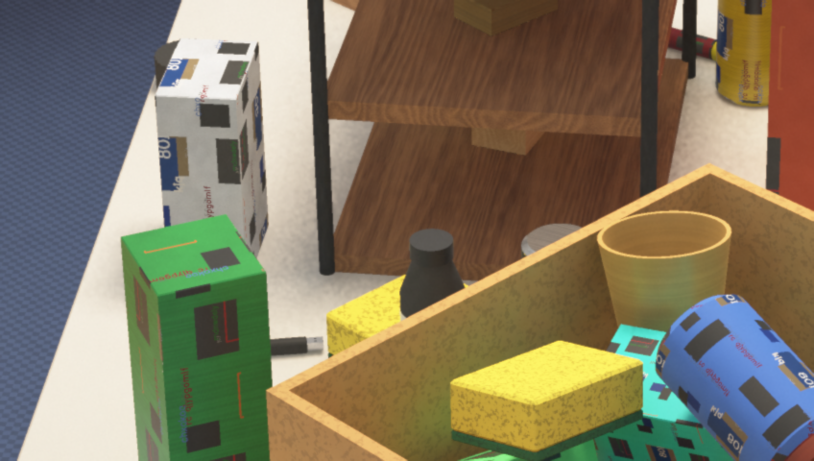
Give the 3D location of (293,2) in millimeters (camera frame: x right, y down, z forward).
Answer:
(-99, -199, 2846)

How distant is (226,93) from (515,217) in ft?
0.86

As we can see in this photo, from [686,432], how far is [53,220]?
1967 mm

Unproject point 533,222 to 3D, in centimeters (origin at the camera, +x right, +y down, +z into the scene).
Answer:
(9.6, -0.6, 247.8)

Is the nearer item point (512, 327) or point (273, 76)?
point (512, 327)

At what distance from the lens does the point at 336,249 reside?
2451 mm

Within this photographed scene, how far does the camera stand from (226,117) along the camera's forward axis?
2364 millimetres

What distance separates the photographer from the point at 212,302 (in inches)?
80.25

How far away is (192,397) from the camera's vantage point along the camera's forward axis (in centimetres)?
206.7

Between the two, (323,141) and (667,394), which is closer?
(667,394)

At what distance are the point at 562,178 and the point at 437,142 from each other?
115 millimetres

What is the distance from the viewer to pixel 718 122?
2.64 metres

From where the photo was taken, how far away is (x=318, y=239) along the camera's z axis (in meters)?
2.44

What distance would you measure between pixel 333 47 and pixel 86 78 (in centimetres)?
149.8

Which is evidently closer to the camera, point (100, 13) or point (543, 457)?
point (543, 457)

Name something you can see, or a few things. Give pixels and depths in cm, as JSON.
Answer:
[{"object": "box", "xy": [213, 136], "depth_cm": 237.4}, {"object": "sponge", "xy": [546, 400], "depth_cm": 196.4}]

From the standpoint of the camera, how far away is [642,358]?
2086 millimetres

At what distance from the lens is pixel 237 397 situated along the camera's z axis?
2.08m
